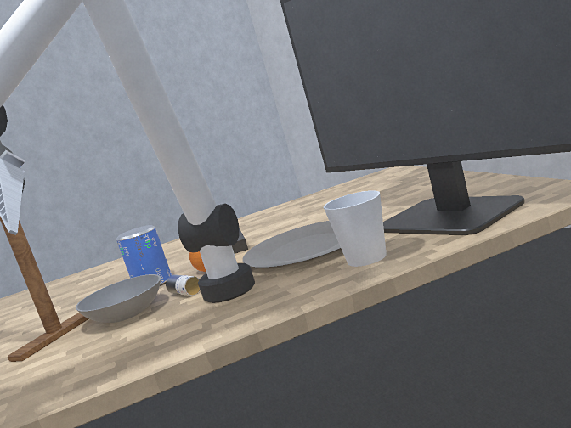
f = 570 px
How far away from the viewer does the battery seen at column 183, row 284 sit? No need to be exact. Approx. 96 cm
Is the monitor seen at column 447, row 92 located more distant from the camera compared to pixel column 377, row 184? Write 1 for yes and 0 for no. 0
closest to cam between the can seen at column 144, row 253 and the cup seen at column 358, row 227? The cup
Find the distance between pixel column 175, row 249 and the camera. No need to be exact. Approx. 137 cm
